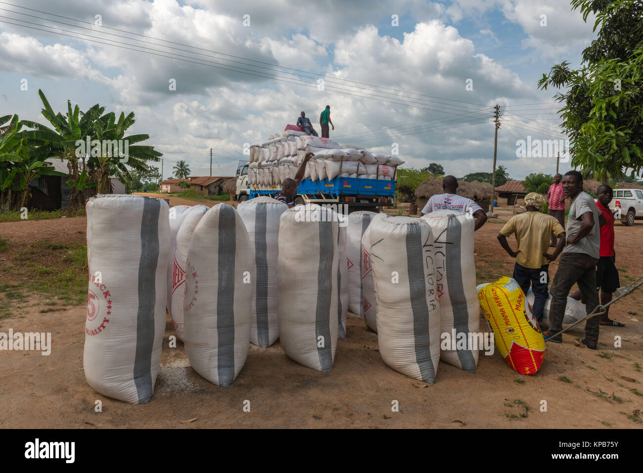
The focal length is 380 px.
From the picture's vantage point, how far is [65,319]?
14.6 feet

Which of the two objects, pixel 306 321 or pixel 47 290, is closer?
pixel 306 321

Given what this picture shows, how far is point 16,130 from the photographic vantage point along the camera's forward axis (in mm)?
12227

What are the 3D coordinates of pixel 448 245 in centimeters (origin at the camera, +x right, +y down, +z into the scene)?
(106, 7, 320)

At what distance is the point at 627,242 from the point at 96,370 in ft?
43.3

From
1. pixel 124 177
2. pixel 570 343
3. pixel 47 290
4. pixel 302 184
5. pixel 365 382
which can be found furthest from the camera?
pixel 124 177

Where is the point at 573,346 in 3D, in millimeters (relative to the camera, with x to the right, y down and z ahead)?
(2577, 1125, 3928)

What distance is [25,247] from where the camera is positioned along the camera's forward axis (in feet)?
23.6

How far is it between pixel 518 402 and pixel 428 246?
4.27 feet

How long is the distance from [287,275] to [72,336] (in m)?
2.44

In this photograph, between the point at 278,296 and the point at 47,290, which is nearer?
the point at 278,296

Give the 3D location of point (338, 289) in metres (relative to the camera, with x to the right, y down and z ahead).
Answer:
(0.17, 0.53, 3.86)

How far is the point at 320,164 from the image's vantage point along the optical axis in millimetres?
9961

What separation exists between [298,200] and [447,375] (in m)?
8.29

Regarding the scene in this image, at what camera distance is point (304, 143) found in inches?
416

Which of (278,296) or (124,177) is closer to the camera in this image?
(278,296)

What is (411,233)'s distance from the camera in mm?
3014

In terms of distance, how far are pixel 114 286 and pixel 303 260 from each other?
4.53ft

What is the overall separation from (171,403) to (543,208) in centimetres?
2010

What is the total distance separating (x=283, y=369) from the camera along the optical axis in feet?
10.5

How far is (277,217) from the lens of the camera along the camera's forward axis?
363cm

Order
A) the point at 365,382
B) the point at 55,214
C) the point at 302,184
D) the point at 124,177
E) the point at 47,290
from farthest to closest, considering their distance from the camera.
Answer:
the point at 124,177 → the point at 55,214 → the point at 302,184 → the point at 47,290 → the point at 365,382

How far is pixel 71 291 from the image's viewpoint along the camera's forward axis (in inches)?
223
